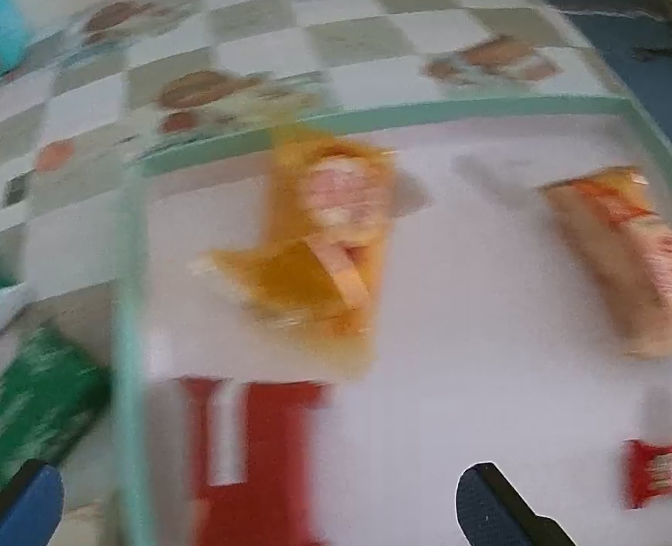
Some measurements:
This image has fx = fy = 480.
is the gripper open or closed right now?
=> it's open
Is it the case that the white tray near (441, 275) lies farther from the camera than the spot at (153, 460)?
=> yes
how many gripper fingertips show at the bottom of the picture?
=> two gripper fingertips are showing.
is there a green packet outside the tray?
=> yes, there's a green packet to the left of the tray.
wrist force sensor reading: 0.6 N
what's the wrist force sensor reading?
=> 0.6 N
